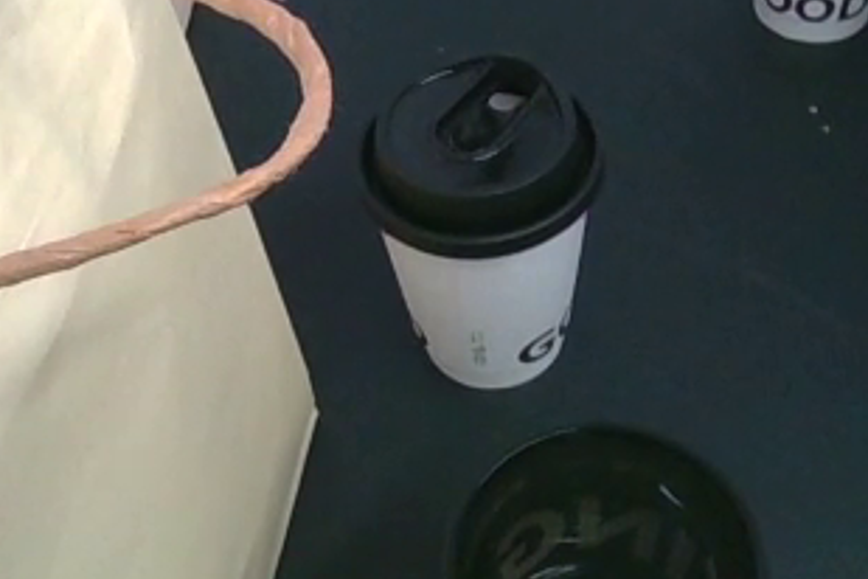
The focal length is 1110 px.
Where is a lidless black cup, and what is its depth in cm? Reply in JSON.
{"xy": [608, 577], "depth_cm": 37.8}
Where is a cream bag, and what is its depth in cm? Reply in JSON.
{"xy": [116, 394], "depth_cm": 26.0}
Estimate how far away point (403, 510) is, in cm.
42.2
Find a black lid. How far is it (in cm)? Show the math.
Location: (484, 164)
Endpoints: (372, 201), (588, 120)
Size in the image = √((588 - 372)² + (201 - 120)²) = 231 px
Real size ≈ 7.9 cm
Distance from the camera = focal length · real size / size in the image = 1110 · 7.9 / 231 = 38.0 cm
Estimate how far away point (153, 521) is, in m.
0.288
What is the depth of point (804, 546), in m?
0.398
